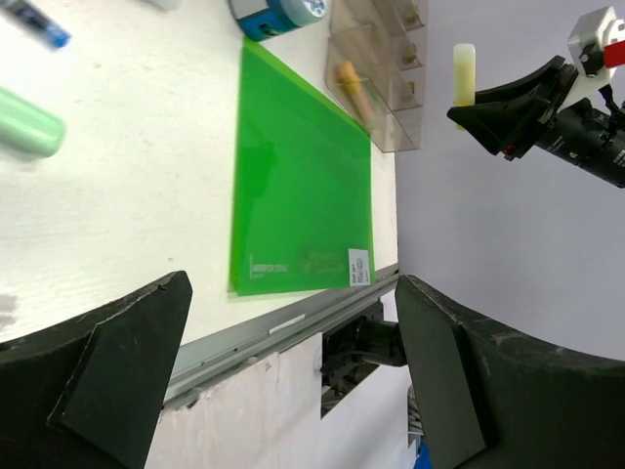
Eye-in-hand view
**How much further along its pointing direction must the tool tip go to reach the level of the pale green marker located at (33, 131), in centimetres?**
9

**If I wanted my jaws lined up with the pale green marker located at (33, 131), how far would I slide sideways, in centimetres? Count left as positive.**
+14

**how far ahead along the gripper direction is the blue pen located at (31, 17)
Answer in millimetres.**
139

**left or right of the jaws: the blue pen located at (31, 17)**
left

